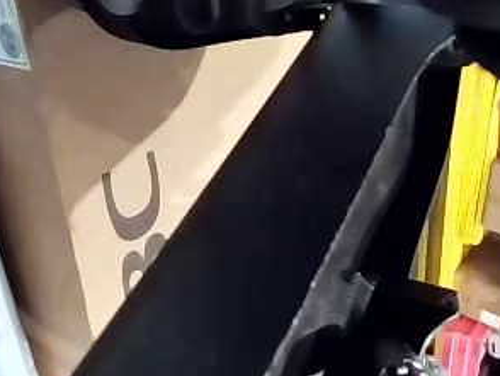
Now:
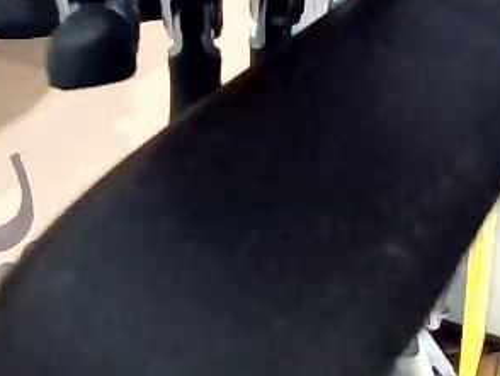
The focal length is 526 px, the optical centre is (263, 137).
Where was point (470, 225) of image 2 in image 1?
moved
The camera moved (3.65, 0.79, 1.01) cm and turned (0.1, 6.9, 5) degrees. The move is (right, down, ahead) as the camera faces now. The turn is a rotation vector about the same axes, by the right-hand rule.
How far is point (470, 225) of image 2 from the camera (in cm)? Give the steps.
Match in image 1: it moved, so can't triangulate
Estimated depth ≈ 7.3 cm
